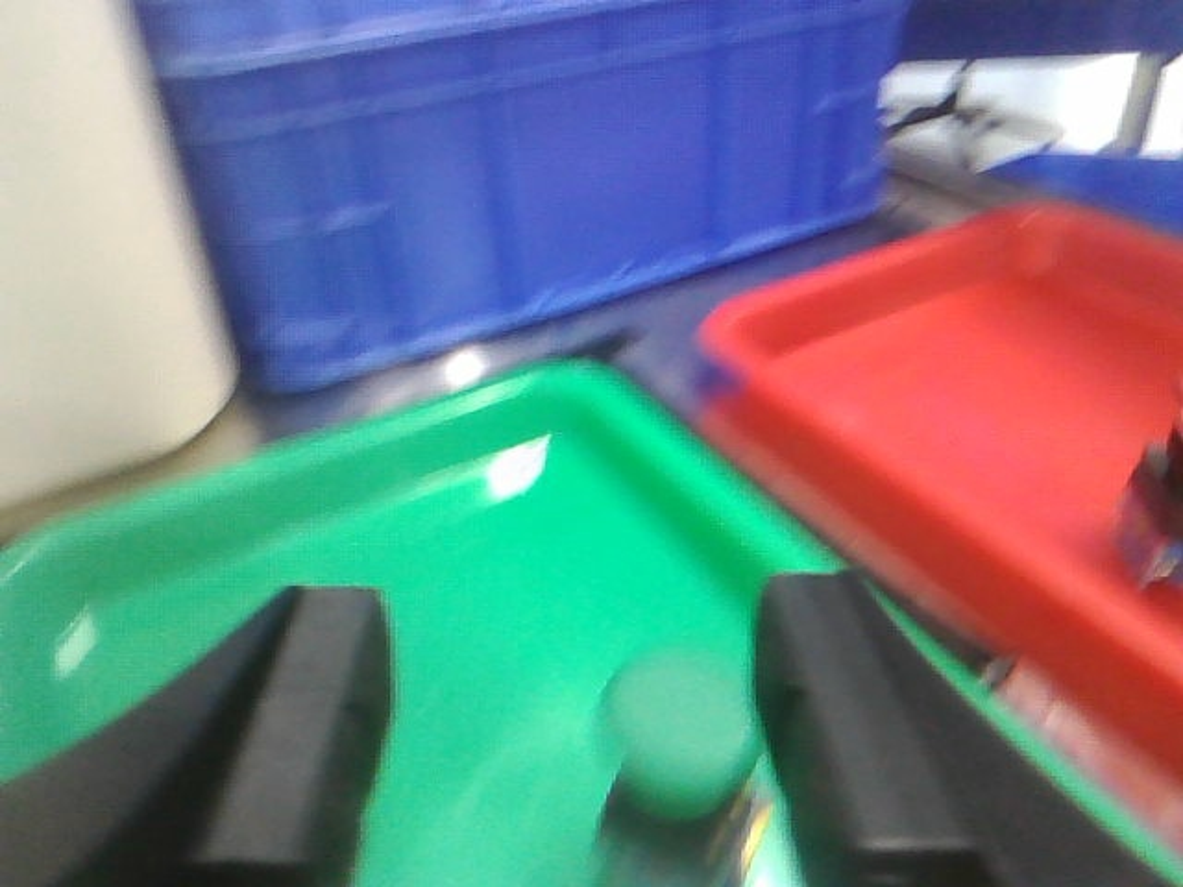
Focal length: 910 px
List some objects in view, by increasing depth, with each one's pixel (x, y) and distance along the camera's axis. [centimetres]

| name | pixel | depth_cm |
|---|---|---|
| small bottle with green cap | [679, 810] | 21.3 |
| green plastic tray | [533, 534] | 36.9 |
| white cylindrical container | [115, 353] | 38.6 |
| red plastic tray | [967, 411] | 42.2 |
| blue plastic crate | [374, 183] | 43.1 |

